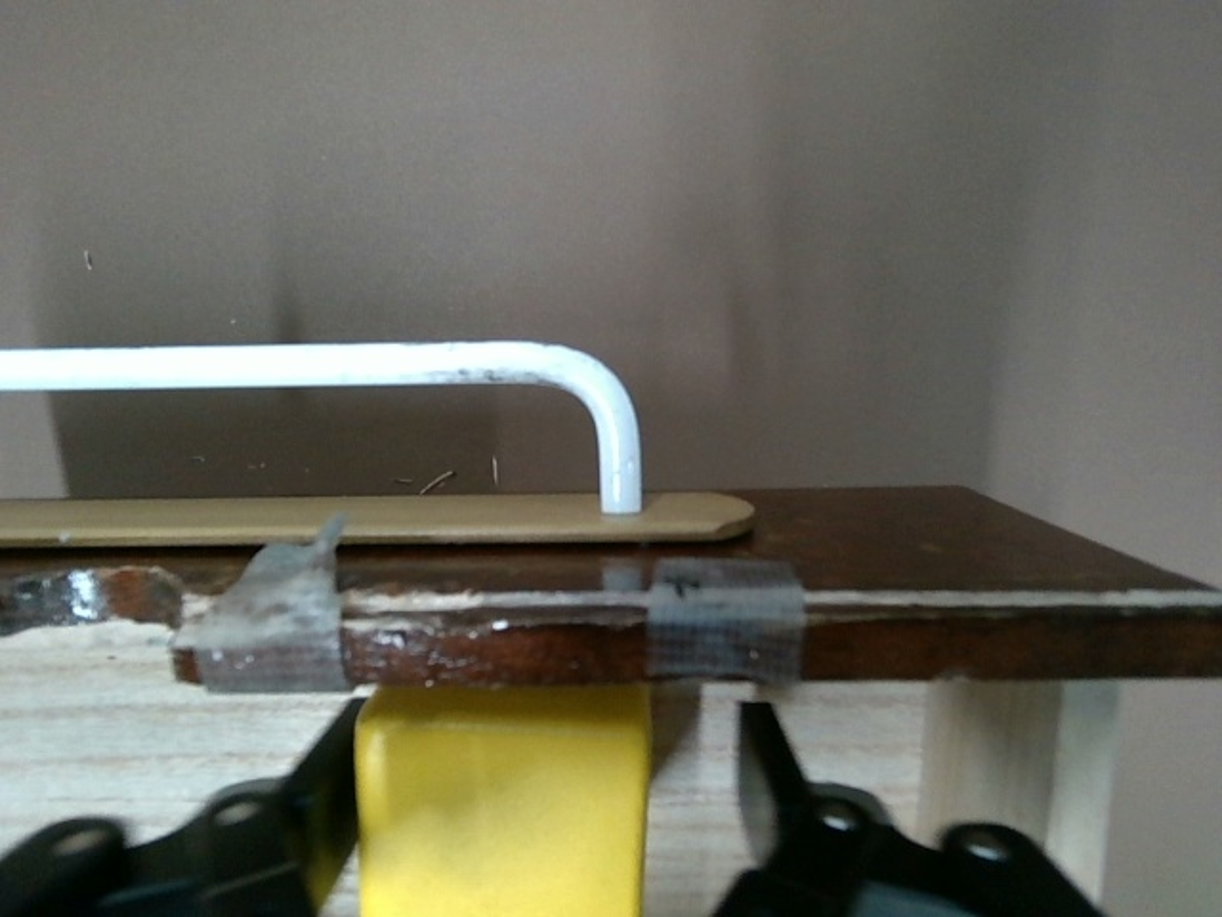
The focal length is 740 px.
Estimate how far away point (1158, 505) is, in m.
0.28
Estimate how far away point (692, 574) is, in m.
0.11
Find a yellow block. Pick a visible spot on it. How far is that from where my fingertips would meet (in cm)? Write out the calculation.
Where the fingertips would meet: at (567, 730), depth ≈ 16.4 cm
Yellow block: at (503, 801), depth ≈ 12.9 cm
Forward = object depth - fingertip depth = 12.9 - 16.4 = -3.5 cm
Right of the fingertips ≈ -0.9 cm
Down from the fingertips ≈ 0.0 cm
Distance = √(forward² + right² + down²) = √((-3.5)² + (-0.9)² + 0.0²) = 3.6 cm
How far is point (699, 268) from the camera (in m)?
0.27
